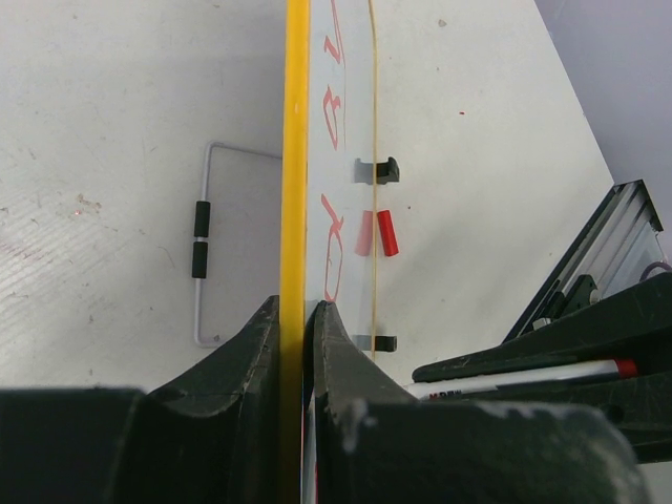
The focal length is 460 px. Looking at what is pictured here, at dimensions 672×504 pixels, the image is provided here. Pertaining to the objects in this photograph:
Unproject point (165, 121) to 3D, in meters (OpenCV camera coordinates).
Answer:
(-0.123, -0.094, 0.321)

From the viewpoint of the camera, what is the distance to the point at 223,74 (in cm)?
34.8

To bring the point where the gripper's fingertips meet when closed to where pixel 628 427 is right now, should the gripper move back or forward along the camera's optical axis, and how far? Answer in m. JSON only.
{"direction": "forward", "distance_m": 0.036}

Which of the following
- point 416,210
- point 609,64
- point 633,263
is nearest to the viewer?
point 416,210

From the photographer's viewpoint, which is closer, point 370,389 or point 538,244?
point 370,389

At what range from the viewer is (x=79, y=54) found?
0.959 ft

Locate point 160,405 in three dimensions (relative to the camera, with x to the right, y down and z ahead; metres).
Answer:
(-0.015, 0.014, 0.039)

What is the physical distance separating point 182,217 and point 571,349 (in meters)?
0.255

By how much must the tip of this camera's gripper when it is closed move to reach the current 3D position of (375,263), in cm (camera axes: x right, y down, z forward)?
(4.7, -0.9, 26.4)

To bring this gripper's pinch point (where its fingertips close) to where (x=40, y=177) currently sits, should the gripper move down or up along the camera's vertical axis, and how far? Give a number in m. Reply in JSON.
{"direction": "up", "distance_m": 0.065}

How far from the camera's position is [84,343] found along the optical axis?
283mm

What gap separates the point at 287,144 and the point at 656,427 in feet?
0.585

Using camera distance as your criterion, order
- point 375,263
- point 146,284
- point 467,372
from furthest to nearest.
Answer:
point 375,263
point 146,284
point 467,372

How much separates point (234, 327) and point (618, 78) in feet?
1.999

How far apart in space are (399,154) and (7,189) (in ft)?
1.055

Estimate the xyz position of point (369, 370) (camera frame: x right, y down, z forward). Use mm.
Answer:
(6, 23, 87)

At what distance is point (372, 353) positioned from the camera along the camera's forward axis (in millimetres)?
407

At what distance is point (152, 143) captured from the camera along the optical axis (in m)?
0.315

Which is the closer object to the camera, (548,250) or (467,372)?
(467,372)

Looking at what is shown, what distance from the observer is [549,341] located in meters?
0.211

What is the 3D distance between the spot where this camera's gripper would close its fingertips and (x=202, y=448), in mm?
101

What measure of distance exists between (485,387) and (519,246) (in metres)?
0.363

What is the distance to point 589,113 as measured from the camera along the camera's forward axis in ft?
2.219

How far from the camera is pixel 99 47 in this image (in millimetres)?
299

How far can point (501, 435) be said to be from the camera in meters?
0.032

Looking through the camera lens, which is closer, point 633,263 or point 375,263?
point 375,263

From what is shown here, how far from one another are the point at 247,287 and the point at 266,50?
19.3 cm
